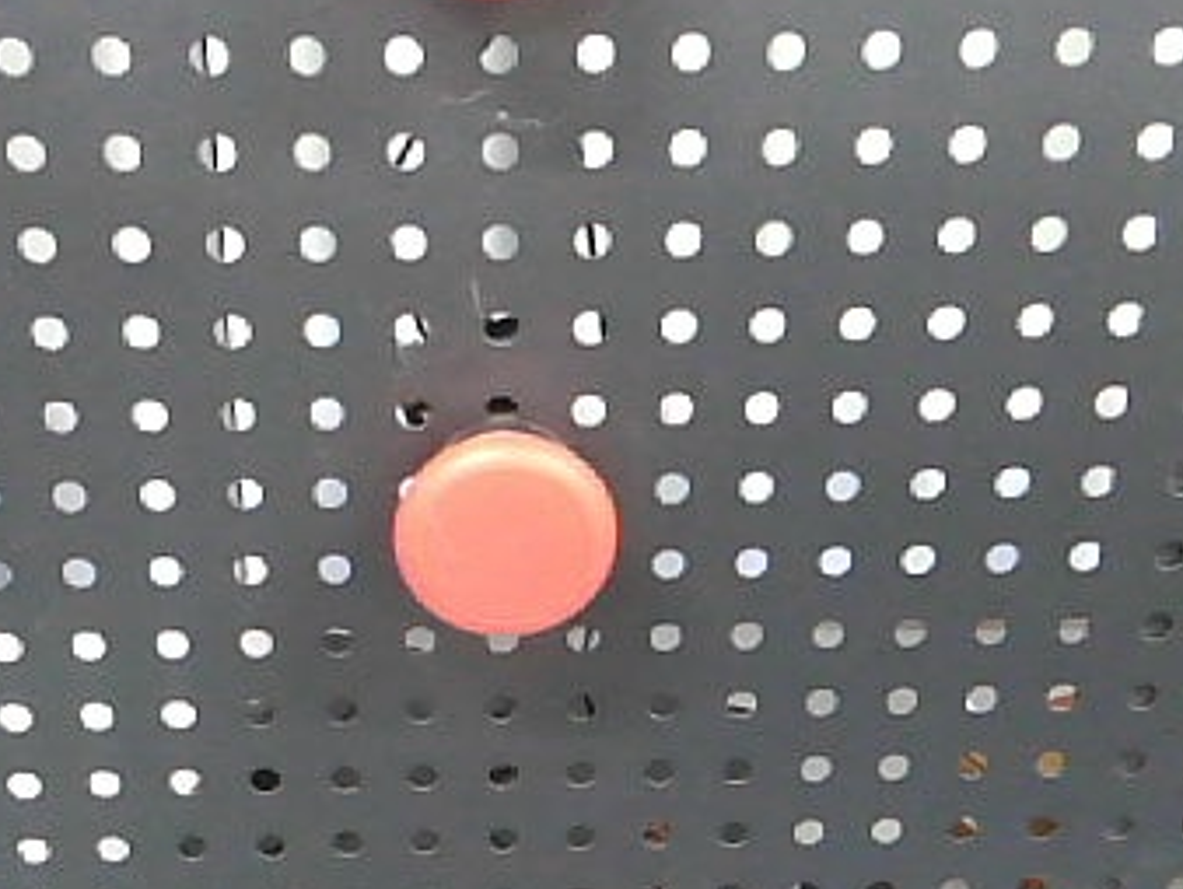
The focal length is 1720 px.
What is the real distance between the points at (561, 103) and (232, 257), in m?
0.062
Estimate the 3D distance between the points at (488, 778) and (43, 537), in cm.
9.9
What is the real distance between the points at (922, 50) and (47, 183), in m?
0.148
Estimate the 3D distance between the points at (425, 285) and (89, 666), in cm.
10.0
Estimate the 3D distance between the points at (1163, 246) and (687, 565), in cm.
10.1
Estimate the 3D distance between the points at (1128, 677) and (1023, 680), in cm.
2.2
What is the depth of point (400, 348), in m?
0.306
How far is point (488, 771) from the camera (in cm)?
34.5
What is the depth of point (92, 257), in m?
0.295
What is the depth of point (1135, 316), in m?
0.307
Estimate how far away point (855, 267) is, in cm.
30.0
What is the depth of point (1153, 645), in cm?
33.9
